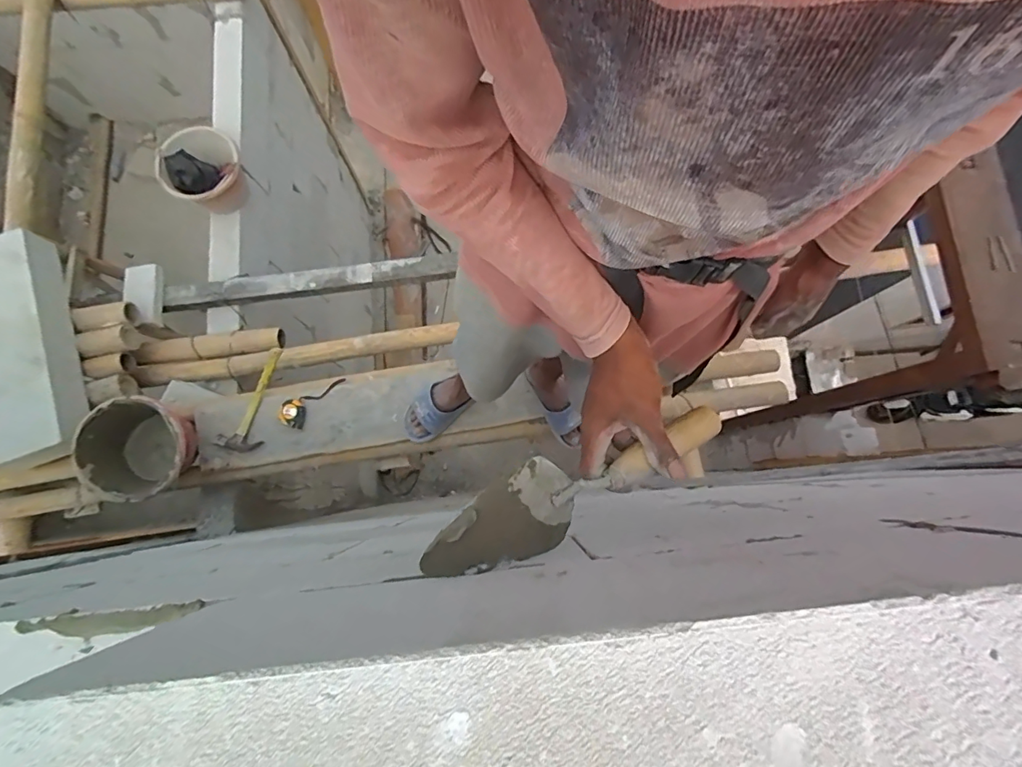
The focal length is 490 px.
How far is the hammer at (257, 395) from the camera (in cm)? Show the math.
Opposite edges: (282, 349), (220, 447)
Physical size across the view: about 31.1 cm
Size in the image = sqrt((282 - 220)^2 + (447 - 349)^2) = 116 px
Distance from the camera = focal length * physical size / size in the image = 490 * 31.1 / 116 = 131.4 cm
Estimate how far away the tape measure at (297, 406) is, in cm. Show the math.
Opposite edges: (342, 377), (295, 429)
Physical size across the view: about 18.6 cm
Size in the image = sqrt((342 - 295)^2 + (429 - 377)^2) = 70 px
Distance from the camera = focal length * physical size / size in the image = 490 * 18.6 / 70 = 130.2 cm
